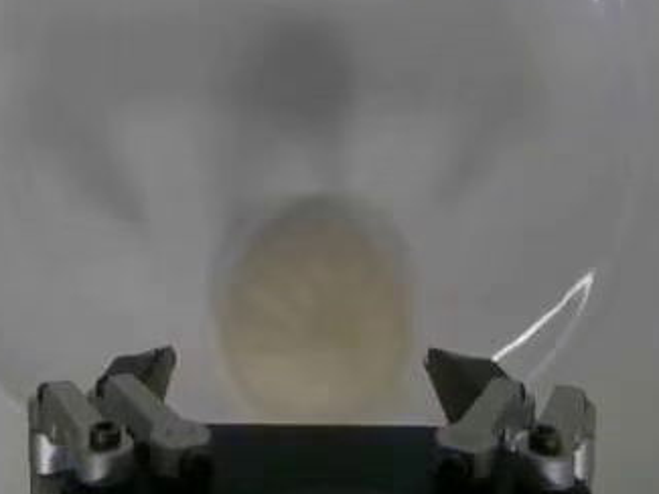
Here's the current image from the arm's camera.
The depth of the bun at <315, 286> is 0.300 m.
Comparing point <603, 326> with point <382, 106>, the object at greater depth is point <603, 326>.
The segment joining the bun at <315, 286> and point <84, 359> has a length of 0.105 m.
